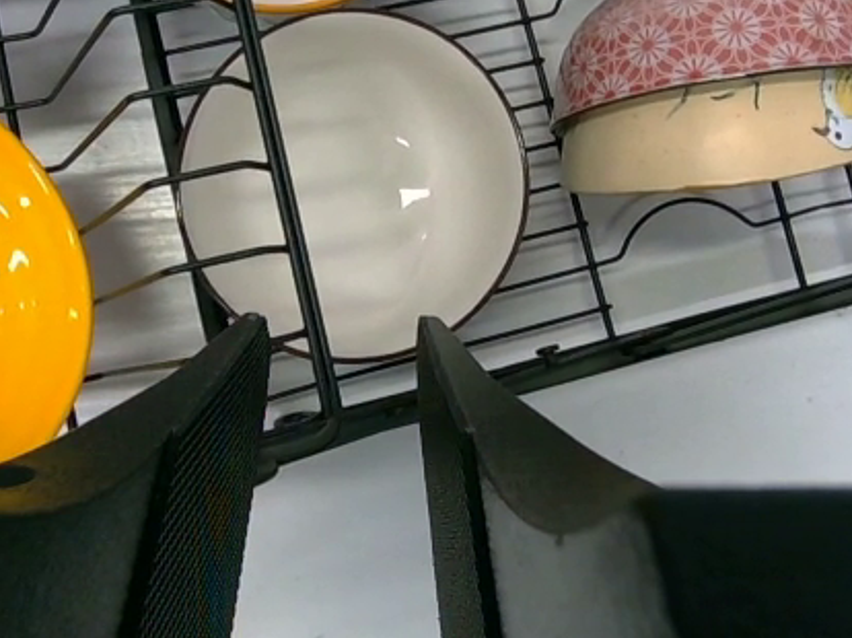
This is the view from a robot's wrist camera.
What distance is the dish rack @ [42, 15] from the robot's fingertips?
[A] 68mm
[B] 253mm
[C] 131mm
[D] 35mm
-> B
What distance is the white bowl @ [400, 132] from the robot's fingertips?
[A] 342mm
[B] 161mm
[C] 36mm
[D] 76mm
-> B
